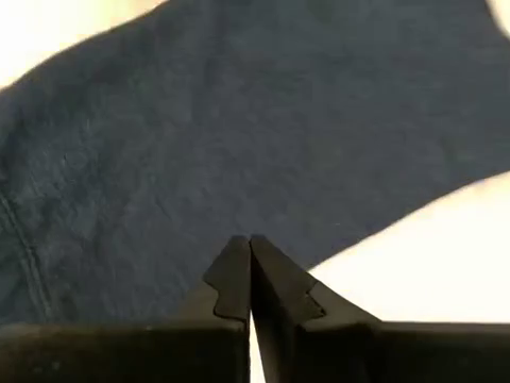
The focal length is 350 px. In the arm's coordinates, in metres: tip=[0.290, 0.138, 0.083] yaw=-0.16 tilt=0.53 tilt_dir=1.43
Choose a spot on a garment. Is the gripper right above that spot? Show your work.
Garment: pixel (282, 118)
Going straight down, the gripper lands at: (234, 251)
Error right in the image ~ 0.028 m
Error up in the image ~ 0.076 m
Image right, in the arm's axes = (cos(yaw), sin(yaw)) = (cos(-0.16), sin(-0.16)) = (0.987, -0.159)
Image up, in the arm's axes = (-sin(yaw), cos(yaw)) = (0.159, 0.987)
Move = error right * image right + error up * image up = 0.028 * (0.987, -0.159) + 0.076 * (0.159, 0.987) = (0.040, 0.071) m
New position = tip + move = (0.290, 0.138) + (0.040, 0.071) = (0.330, 0.209) m
Distance to move = sqrt(0.040**2 + 0.071**2) = 0.081 m
Lined up (within 0.02 m)? 0.081 >= 0.02, so no
